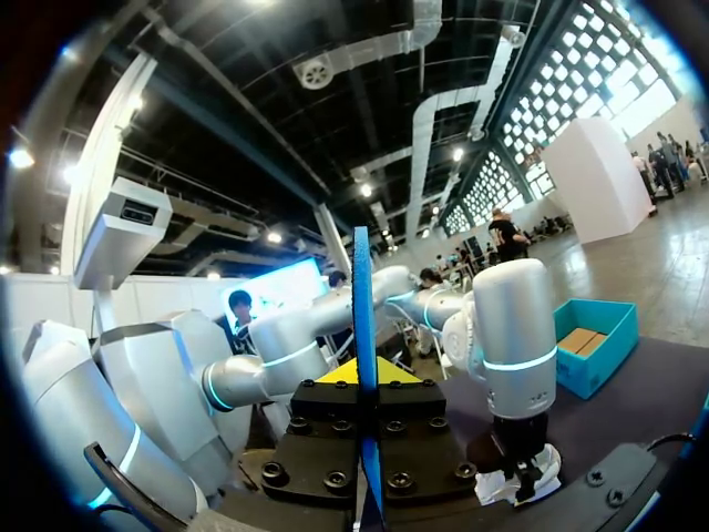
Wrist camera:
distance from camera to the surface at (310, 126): 4.3 meters
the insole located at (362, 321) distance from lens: 0.1 meters
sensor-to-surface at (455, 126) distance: 5.6 meters
